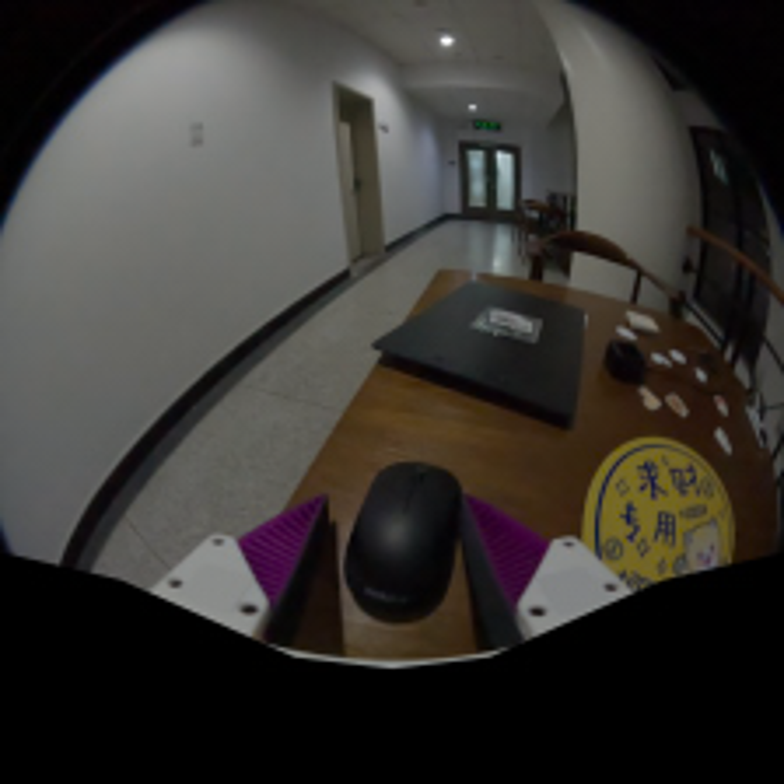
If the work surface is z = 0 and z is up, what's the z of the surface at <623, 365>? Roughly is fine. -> around 0.02 m
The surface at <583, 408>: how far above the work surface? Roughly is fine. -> around 0.00 m
